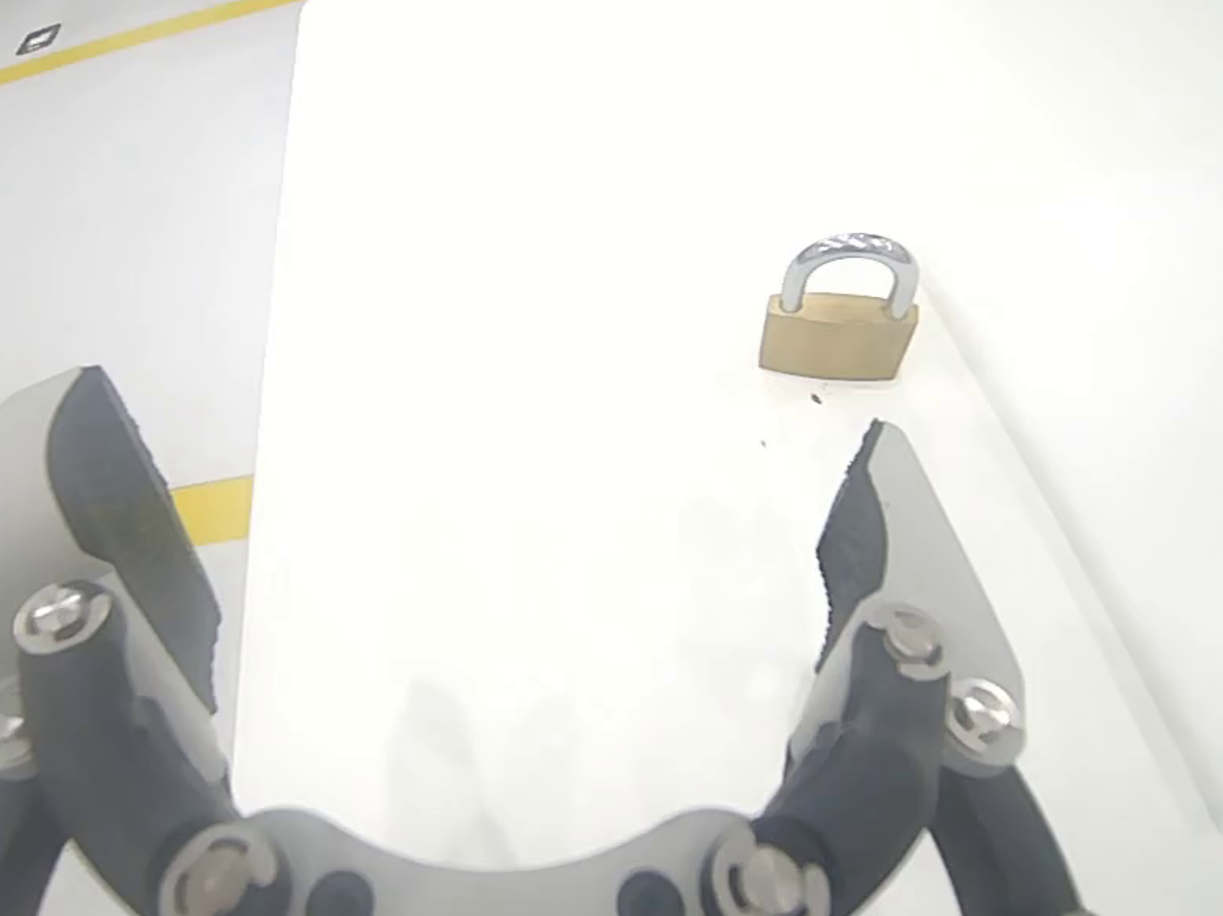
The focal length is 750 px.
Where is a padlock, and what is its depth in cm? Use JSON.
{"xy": [840, 330], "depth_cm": 23.7}
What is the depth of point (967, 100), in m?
0.312
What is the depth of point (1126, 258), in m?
0.257
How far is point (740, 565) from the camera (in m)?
0.230
